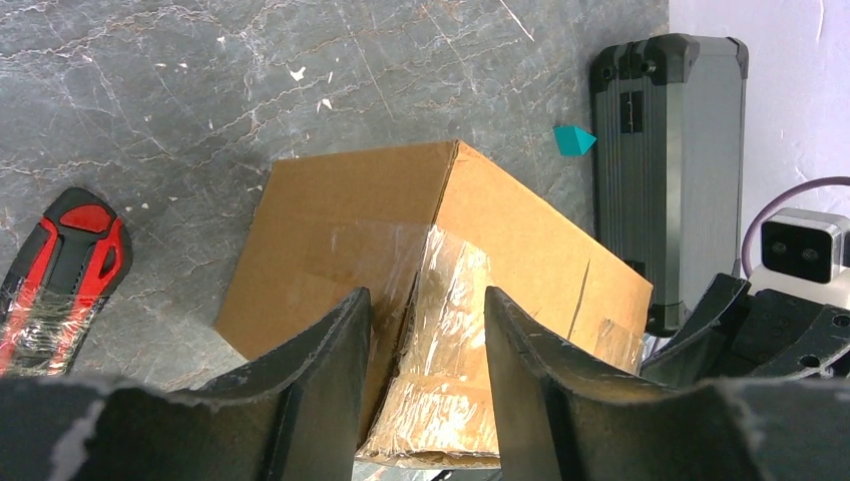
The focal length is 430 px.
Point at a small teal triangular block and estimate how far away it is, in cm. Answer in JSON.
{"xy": [573, 139], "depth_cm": 45.2}
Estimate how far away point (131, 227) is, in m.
0.222
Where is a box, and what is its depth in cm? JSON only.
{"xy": [408, 220], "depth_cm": 16.0}
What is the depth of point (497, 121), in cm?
40.0
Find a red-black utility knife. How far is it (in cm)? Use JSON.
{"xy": [72, 263], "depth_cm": 19.7}
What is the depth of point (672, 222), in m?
0.463
